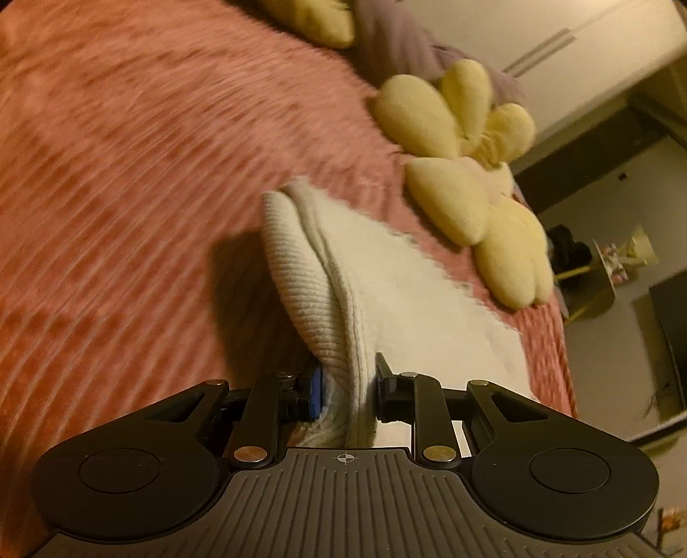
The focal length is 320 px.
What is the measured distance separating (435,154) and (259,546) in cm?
51.8

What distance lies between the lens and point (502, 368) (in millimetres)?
358

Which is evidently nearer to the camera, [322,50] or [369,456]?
[369,456]

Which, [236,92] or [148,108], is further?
[236,92]

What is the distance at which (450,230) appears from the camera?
16.09 inches

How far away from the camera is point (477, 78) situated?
0.458 meters

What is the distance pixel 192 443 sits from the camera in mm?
61

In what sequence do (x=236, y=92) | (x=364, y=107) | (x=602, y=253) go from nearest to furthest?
(x=236, y=92), (x=364, y=107), (x=602, y=253)

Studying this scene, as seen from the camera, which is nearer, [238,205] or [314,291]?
[314,291]

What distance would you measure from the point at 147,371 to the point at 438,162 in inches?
16.25

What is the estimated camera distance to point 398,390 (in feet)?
0.352

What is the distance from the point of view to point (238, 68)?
0.302 meters

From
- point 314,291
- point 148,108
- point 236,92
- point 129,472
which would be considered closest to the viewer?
point 129,472

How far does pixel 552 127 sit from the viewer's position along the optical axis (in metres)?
1.577

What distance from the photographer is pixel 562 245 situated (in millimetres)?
1931

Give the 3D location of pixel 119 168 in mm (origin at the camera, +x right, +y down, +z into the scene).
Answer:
(-159, -82, 175)

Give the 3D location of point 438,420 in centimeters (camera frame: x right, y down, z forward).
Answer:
(2.4, 3.5, 7.4)

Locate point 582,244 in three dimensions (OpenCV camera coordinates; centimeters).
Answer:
(183.6, -30.8, 197.2)

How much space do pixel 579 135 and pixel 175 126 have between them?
164.29 inches

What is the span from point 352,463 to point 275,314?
168mm

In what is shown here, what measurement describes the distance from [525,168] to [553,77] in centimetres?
215.8

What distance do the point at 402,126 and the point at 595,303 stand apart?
2208mm

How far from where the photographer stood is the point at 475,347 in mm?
332
